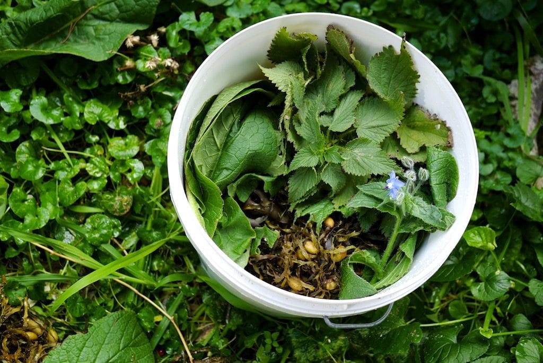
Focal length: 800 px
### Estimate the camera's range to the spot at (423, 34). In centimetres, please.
About 94.1 centimetres from the camera.

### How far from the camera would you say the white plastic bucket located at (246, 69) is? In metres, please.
Roughly 0.805 metres from the viewpoint.

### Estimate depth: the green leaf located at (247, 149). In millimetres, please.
776 millimetres or so.

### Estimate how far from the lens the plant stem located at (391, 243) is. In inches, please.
The camera is 30.2 inches from the plant stem located at (391, 243).

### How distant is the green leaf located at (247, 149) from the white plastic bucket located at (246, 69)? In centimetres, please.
Approximately 8.8 centimetres.

